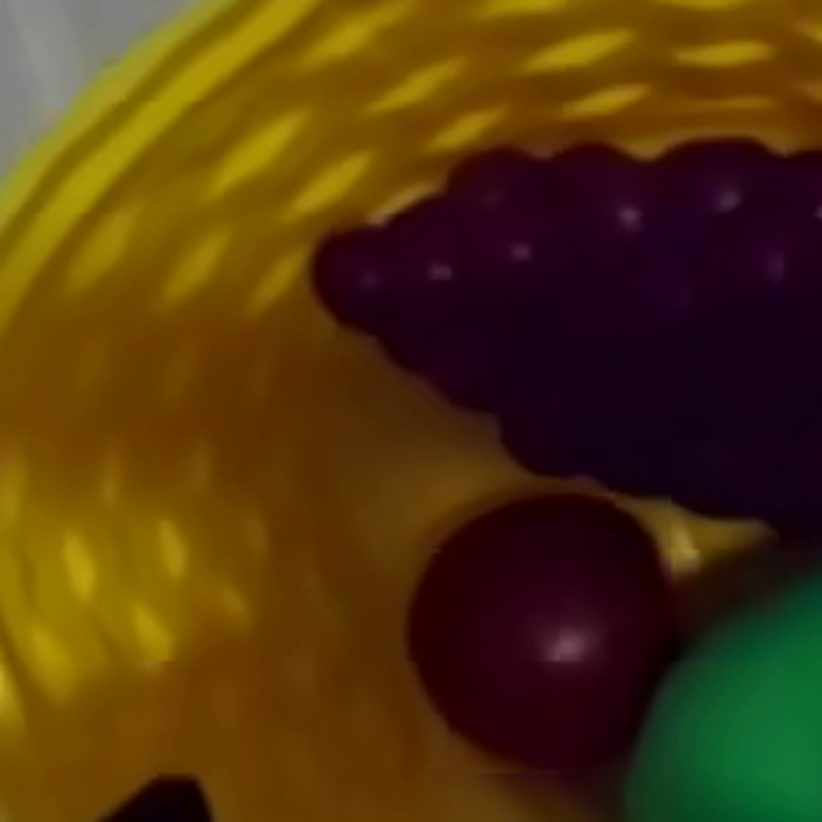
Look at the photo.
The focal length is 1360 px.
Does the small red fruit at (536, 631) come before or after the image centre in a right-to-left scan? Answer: Before
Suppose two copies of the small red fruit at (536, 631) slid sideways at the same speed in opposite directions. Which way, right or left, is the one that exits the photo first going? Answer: Right
